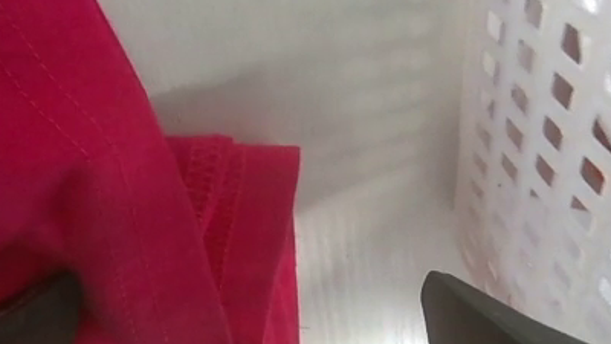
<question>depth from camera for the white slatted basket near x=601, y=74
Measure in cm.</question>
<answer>10.4 centimetres</answer>
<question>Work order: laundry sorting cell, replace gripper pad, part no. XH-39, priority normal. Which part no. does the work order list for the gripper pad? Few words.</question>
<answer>XH-39</answer>
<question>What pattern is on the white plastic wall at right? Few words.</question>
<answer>Rows of diamond-shaped holes</answer>
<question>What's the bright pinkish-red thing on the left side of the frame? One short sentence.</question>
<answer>It's a piece of fabric, possibly a garment.</answer>
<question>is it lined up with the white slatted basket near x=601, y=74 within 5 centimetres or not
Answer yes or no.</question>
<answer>no</answer>
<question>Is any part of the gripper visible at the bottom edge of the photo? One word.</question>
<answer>Yes</answer>
